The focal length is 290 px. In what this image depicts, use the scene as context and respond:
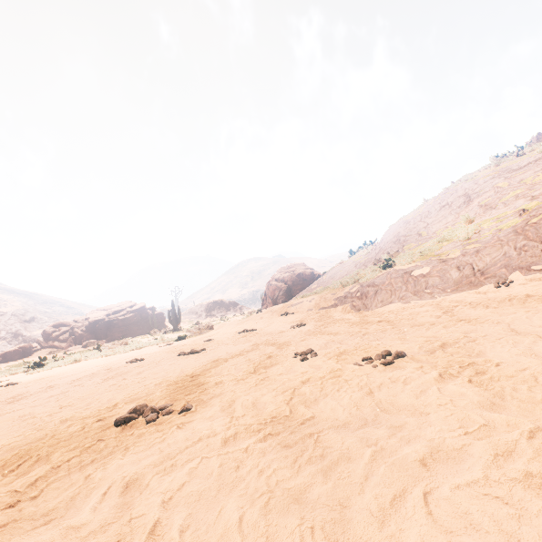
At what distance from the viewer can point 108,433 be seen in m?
2.93

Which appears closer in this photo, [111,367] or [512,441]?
[512,441]

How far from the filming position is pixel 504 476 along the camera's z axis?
1.30 m

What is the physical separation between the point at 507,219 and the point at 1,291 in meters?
103

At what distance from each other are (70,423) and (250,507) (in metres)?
3.18

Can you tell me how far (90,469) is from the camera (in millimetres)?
2164

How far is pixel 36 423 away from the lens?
3.84 m

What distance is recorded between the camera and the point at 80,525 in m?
1.51

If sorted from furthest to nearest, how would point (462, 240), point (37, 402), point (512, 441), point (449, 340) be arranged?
point (462, 240) > point (37, 402) > point (449, 340) > point (512, 441)

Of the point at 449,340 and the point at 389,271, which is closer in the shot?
the point at 449,340

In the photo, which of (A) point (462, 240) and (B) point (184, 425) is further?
(A) point (462, 240)

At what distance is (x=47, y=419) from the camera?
154 inches

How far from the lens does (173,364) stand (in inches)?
259

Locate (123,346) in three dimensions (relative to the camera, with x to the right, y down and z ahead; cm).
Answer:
(-887, 460, 1742)

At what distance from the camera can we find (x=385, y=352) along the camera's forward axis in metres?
3.91

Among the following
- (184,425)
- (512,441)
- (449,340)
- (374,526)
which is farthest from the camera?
(449,340)

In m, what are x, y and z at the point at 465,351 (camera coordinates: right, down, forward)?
(2.30, 0.96, 3.44)

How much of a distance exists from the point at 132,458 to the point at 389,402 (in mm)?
2095

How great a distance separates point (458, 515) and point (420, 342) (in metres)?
3.50

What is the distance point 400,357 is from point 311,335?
3.42 metres

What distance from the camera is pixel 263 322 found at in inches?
460

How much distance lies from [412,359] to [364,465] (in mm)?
2302

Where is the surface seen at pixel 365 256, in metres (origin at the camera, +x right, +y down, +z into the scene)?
(5.27, -0.76, 16.21)
